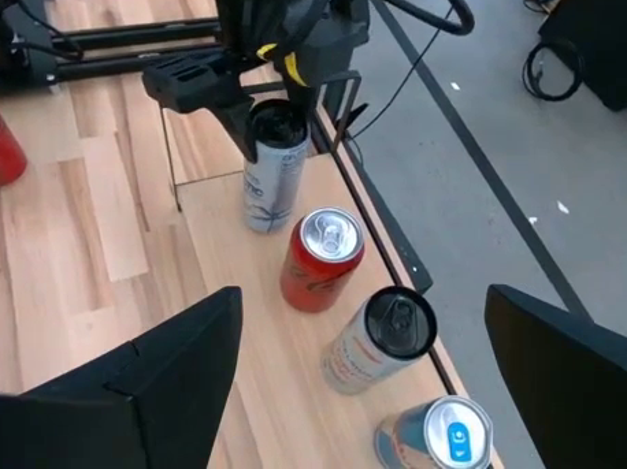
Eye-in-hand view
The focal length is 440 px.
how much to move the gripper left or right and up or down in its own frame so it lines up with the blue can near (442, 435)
The gripper should go 70 mm right and 191 mm down.
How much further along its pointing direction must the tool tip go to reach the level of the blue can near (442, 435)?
The blue can near (442, 435): 141 mm.
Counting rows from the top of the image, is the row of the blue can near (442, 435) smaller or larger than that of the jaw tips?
The row number is larger for the blue can near (442, 435).
